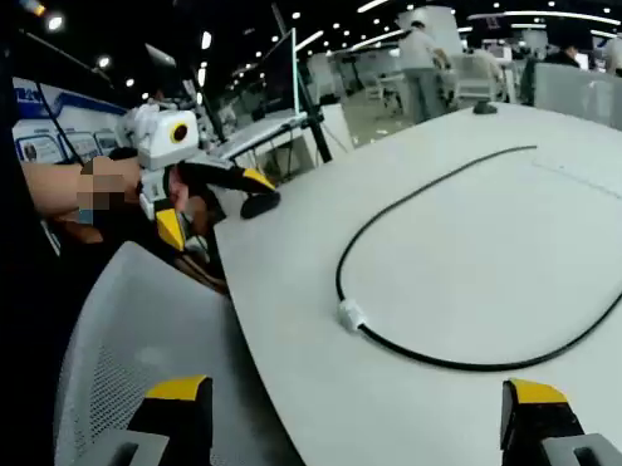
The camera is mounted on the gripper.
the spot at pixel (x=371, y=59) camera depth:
4764 mm.
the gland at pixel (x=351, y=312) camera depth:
251 mm.
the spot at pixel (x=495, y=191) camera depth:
353 mm.
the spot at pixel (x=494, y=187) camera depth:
363 mm.
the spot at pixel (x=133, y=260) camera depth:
290 mm.
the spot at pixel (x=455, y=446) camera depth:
122 mm.
